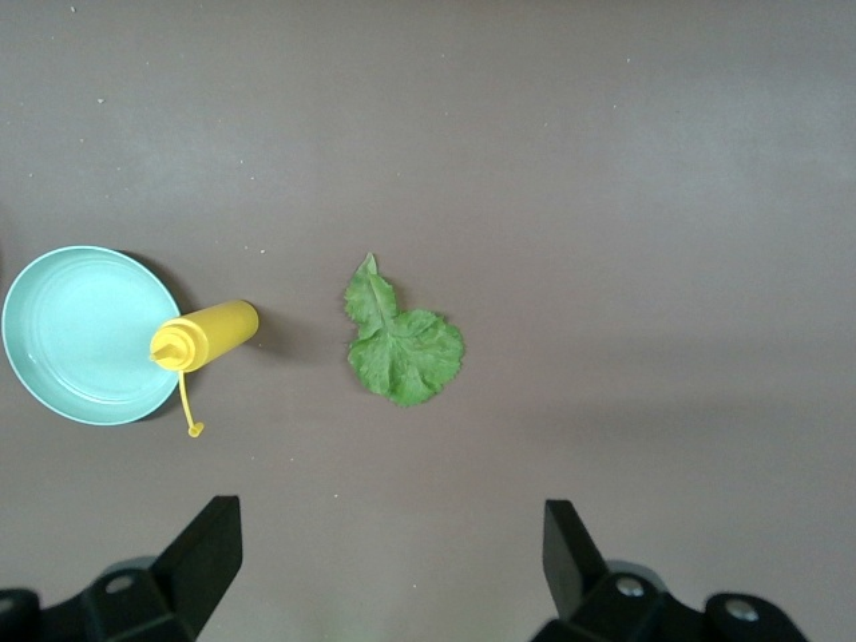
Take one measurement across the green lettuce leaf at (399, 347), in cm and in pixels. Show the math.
True span ≈ 14.3 cm
Edge pixels: (345, 300), (443, 386)
Span in pixels = √((443 − 345)² + (386 − 300)²) = 130 px
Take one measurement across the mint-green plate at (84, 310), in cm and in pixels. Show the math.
True span ≈ 19.6 cm
Edge pixels: (90, 246), (90, 423)
Span in pixels = 423 − 246 = 177 px
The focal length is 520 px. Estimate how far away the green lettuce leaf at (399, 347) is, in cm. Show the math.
Distance from the camera = focal length × true span / span in pixels = 520 × 14.3 / 130 = 57.2 cm
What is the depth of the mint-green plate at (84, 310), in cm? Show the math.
Distance from the camera = focal length × true span / span in pixels = 520 × 19.6 / 177 = 57.6 cm
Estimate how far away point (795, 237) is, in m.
0.550
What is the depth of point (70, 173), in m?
0.549
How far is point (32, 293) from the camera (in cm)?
55.7
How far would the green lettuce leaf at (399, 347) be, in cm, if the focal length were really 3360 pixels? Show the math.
Distance from the camera = focal length × true span / span in pixels = 3360 × 14.3 / 130 = 369.6 cm
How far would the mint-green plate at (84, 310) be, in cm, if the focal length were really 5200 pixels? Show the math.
Distance from the camera = focal length × true span / span in pixels = 5200 × 19.6 / 177 = 575.8 cm
